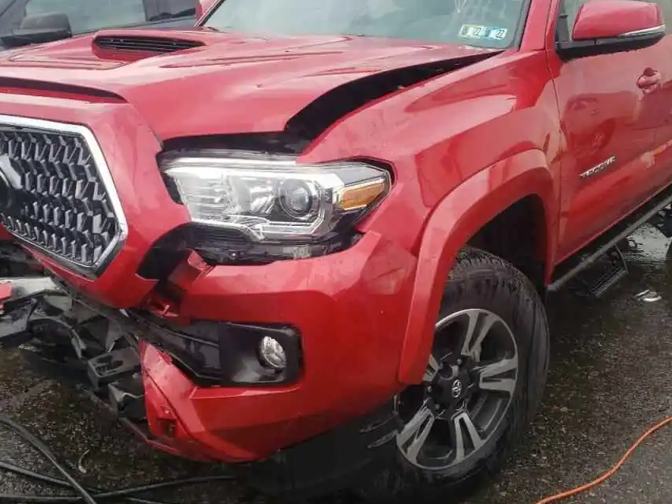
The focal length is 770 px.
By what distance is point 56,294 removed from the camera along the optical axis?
2.29m

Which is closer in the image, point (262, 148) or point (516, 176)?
point (262, 148)

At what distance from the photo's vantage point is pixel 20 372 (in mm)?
3393

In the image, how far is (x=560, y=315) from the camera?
13.1ft

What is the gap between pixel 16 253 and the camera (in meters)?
2.41

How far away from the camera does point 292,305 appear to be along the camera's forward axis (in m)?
1.78

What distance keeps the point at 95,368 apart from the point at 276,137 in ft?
2.59

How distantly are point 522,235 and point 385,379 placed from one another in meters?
1.01

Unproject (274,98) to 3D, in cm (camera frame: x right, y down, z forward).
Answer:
(-15, -38, 190)

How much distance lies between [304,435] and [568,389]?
5.55ft

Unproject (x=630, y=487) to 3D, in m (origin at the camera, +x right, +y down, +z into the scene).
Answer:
(0.99, 0.79, 2.60)

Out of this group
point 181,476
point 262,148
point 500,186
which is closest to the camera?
point 262,148

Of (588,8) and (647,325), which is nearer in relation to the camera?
(588,8)

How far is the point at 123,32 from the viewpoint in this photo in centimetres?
262

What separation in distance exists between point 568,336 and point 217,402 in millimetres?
2358

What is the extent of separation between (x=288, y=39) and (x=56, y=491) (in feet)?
5.73

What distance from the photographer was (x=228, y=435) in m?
1.87

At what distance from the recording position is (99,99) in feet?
6.26

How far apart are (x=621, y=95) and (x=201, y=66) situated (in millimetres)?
1816

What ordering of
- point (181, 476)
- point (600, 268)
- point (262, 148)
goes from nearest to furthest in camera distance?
point (262, 148) < point (181, 476) < point (600, 268)

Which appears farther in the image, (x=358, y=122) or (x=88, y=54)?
(x=88, y=54)

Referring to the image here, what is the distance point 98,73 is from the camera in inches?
81.6

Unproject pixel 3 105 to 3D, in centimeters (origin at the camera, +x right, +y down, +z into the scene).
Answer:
(-89, -39, 207)
